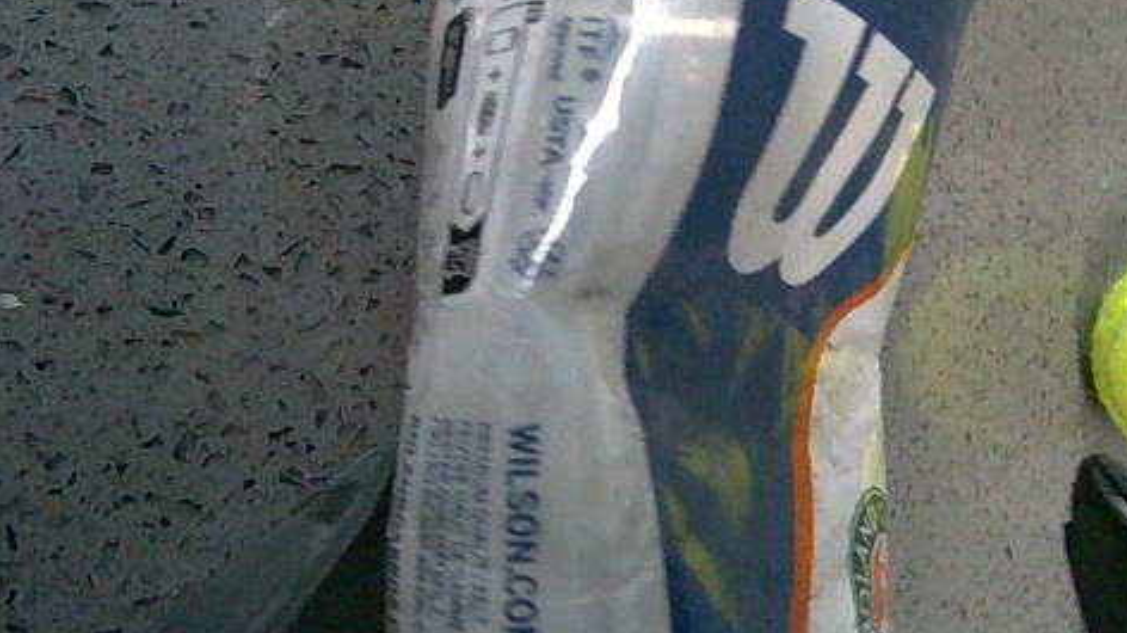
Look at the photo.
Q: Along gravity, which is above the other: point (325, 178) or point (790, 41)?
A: It's point (790, 41).
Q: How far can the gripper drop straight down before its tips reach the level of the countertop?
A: The drop is 57 millimetres.
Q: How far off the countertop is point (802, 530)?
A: Its height is 70 millimetres.
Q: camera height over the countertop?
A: It's 130 millimetres up.
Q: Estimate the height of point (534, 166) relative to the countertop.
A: It's 61 millimetres up.
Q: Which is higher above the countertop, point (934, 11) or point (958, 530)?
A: It's point (934, 11).
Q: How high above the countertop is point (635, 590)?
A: It's 68 millimetres up.
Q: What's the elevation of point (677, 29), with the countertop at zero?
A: Its height is 69 millimetres.
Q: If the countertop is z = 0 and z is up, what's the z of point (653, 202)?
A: It's 68 millimetres up.
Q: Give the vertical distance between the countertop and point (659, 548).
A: Its height is 68 millimetres.
